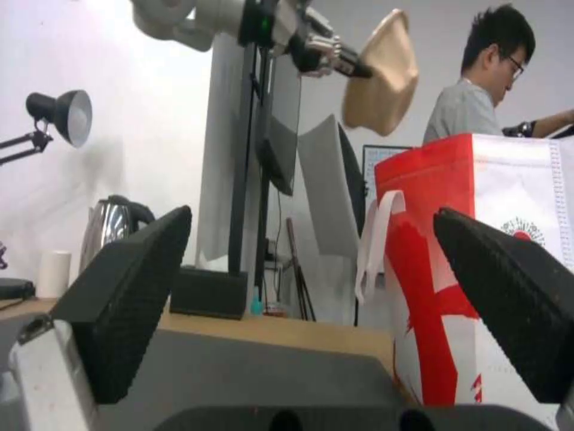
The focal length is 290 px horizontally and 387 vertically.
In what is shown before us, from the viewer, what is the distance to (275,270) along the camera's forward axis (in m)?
2.004

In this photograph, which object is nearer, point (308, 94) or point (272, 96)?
point (272, 96)

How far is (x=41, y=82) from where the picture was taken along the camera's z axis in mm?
1012

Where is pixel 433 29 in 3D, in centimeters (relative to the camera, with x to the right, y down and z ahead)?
(151.9, -148.1, 308.3)

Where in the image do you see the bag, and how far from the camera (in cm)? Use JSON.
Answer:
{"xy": [426, 269], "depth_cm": 34.9}

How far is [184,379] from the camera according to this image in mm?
444

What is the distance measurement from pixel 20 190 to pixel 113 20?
1.795 feet

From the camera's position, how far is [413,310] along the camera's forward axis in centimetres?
36.6

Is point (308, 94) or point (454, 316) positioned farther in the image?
point (308, 94)

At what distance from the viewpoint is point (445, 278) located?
12.90 inches

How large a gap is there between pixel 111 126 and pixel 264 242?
32.54 inches

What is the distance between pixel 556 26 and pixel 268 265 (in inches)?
133.30

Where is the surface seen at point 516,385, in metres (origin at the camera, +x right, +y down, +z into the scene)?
(0.219, 0.125, 0.282)

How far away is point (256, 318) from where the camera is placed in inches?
34.21

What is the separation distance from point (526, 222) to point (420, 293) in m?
0.124

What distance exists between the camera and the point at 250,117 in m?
1.092

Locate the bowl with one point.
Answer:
(382, 72)

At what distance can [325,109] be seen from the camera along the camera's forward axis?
3.178 metres
